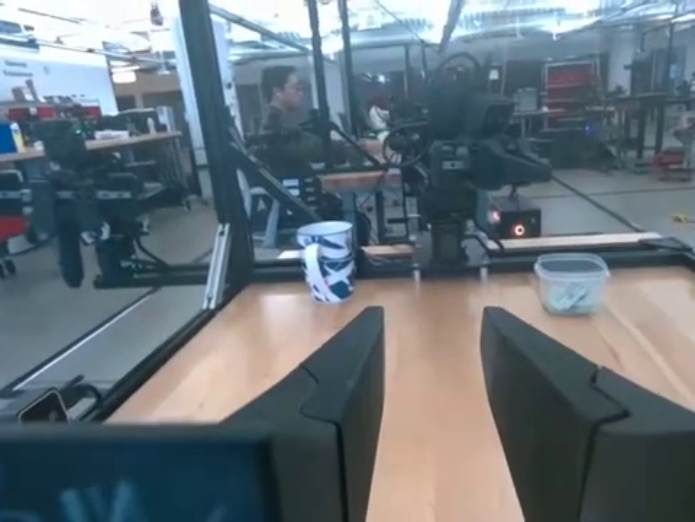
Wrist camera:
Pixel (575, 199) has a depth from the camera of 413.6 centimetres.
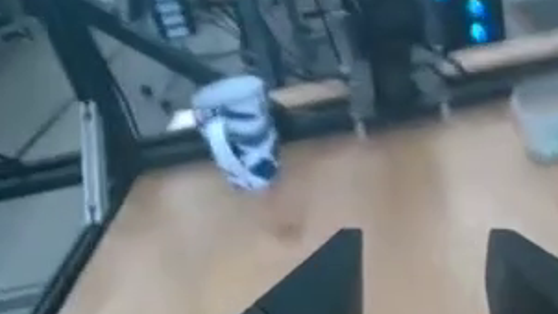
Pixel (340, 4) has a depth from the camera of 71.0 centimetres.
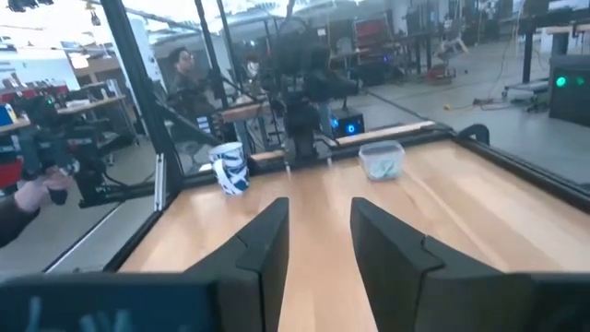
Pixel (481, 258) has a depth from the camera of 36.1 centimetres.
